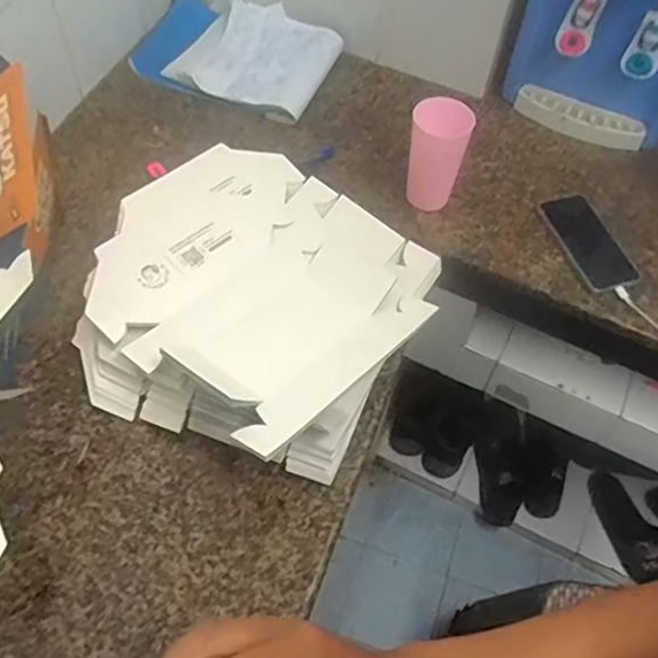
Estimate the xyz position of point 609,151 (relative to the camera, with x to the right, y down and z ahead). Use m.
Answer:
(0.439, -0.279, 1.018)

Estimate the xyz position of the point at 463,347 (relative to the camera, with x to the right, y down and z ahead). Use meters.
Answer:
(0.214, 0.029, 1.045)

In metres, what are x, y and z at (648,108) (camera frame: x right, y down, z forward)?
(0.569, -0.393, 1.154)

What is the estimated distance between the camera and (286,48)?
1113 millimetres

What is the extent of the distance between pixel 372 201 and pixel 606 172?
0.368 m

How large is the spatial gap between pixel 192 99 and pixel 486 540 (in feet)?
3.763

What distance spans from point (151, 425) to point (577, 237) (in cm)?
61.5

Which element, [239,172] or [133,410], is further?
[239,172]

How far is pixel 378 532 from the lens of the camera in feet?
4.952

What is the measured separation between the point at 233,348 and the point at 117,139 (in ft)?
1.517

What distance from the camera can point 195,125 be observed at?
3.388 ft

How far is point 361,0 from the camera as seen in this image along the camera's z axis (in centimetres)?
115.8

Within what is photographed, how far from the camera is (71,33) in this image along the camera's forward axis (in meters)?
0.988

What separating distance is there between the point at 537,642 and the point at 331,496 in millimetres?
342

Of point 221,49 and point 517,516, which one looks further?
point 517,516

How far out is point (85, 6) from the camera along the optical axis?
0.998 m

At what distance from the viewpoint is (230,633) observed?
0.322 metres

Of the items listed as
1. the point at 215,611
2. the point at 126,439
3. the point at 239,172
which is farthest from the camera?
the point at 239,172

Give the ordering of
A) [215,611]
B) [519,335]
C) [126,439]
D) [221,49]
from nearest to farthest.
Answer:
1. [215,611]
2. [126,439]
3. [519,335]
4. [221,49]

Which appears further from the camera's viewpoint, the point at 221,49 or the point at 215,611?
the point at 221,49

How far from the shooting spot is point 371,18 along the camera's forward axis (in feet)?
3.865

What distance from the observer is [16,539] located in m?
0.666

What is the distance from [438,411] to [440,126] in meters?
0.815
